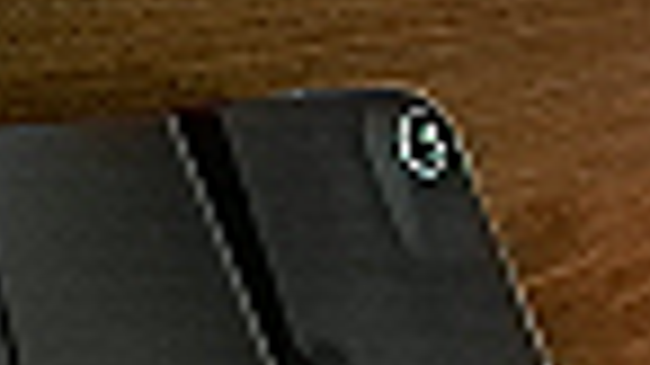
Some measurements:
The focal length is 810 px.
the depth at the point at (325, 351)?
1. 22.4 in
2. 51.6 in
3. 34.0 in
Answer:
1. 22.4 in
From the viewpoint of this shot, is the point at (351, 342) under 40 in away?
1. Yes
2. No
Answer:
1. Yes
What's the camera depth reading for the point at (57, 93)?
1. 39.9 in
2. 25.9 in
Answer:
2. 25.9 in
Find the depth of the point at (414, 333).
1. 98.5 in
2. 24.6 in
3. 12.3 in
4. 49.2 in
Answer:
2. 24.6 in
